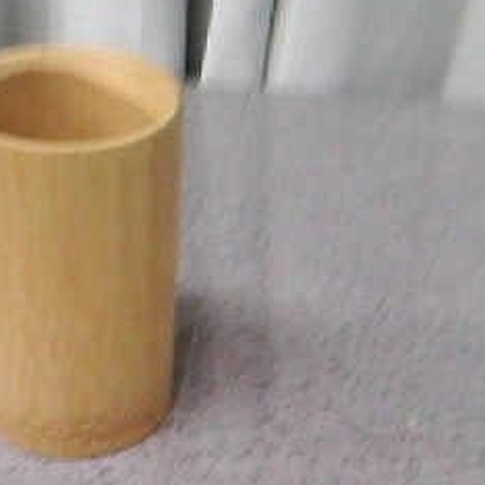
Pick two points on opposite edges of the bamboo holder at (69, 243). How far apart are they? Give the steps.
Real span ~ 15.0 cm
Edges: (64, 44), (64, 457)
Span in pixels = 457 - 44 = 413 px
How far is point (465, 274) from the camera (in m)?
0.49
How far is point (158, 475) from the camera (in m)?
0.38
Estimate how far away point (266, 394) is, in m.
0.42
